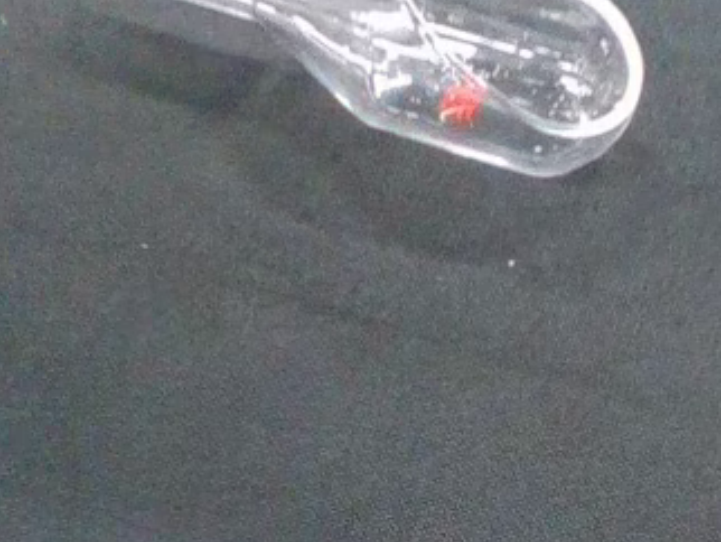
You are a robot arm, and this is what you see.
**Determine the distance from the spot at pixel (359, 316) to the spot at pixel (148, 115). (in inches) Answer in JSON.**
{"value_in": 2.3}

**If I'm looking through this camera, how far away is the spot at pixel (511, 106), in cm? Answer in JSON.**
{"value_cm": 25.3}

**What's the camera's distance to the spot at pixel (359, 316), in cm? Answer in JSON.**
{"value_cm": 23.7}

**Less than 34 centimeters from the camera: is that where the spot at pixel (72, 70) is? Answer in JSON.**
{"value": true}

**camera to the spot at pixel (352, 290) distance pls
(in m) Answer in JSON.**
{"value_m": 0.240}

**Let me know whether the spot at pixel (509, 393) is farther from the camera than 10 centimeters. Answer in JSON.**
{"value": true}

